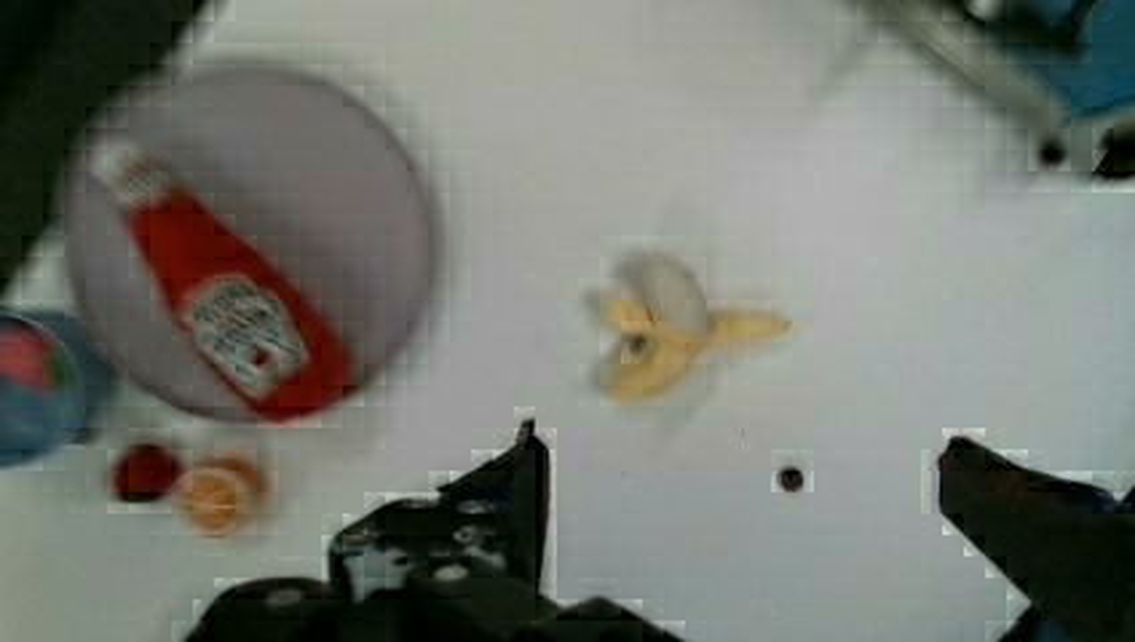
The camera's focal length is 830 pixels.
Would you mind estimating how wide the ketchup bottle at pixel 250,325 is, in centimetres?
6.4
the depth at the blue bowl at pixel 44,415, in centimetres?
52.3
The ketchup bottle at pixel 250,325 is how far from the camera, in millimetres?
493
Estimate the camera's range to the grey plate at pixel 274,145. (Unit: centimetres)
54.9
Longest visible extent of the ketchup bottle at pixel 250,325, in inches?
8.3
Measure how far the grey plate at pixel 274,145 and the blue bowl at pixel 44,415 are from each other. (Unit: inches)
8.8
